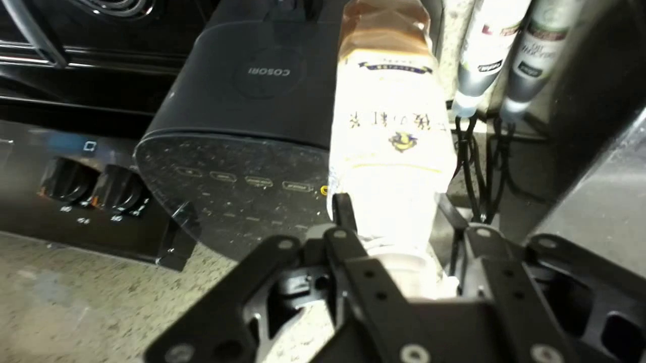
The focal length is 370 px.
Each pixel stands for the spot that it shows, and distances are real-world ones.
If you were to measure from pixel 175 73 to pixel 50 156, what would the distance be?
7.66 inches

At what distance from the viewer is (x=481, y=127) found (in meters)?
0.56

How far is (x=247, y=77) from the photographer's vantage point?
295mm

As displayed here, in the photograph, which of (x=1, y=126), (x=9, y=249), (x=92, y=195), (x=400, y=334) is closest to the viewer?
(x=400, y=334)

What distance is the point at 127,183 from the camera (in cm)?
42.7

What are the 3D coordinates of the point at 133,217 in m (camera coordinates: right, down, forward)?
(-0.224, 0.041, 0.434)

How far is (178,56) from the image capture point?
1.735ft

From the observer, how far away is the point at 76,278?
1.742ft

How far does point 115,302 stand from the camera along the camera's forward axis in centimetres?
50.6

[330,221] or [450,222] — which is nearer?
[450,222]

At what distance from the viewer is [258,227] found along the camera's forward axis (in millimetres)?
372

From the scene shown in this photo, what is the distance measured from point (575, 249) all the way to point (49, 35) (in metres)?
0.56

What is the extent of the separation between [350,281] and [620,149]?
0.614 ft

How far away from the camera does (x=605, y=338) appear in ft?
0.33

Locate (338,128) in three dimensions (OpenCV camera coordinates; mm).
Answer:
(7, -26, 179)

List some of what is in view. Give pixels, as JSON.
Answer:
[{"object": "clear bottle", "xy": [391, 111]}]

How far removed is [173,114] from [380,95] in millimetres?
187

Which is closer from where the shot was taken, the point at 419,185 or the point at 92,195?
the point at 419,185
